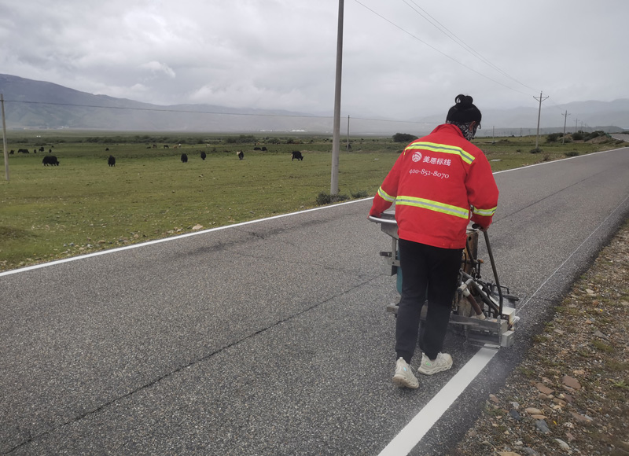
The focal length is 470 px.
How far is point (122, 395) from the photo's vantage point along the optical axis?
330 cm

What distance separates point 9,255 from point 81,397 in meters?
6.63

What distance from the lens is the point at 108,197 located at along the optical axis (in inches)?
815

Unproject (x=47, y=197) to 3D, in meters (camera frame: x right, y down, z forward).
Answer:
(-11.85, -1.34, 20.92)

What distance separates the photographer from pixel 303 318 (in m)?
4.59

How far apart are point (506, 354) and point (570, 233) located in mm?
5641

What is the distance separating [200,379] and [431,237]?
1983 millimetres

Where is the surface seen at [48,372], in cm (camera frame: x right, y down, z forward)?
(-203, 110, 360)

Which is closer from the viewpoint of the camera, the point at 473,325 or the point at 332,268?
the point at 473,325

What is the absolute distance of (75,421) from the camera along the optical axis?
3008mm

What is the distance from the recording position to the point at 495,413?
10.5 feet

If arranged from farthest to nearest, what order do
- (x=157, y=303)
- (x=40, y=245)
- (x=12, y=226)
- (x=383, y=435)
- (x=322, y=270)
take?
(x=12, y=226) > (x=40, y=245) > (x=322, y=270) > (x=157, y=303) > (x=383, y=435)

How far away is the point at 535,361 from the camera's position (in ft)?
12.9

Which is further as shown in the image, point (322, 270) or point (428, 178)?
point (322, 270)

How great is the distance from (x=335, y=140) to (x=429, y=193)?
440 inches

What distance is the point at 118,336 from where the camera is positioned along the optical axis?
4.22 m

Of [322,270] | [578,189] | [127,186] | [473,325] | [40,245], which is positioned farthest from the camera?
[127,186]

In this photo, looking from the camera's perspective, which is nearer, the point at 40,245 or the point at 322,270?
the point at 322,270

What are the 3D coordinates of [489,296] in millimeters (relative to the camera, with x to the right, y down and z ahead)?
(1585, 616, 4270)

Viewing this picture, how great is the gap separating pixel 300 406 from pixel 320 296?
6.93 ft

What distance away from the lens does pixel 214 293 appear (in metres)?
5.30

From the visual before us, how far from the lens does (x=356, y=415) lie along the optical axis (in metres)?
3.09

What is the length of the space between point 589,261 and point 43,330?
7026mm
